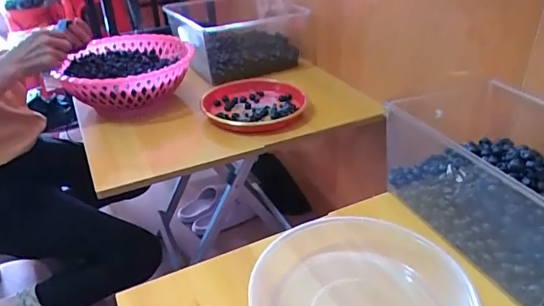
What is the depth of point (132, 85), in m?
0.922
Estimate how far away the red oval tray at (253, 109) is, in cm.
92.2
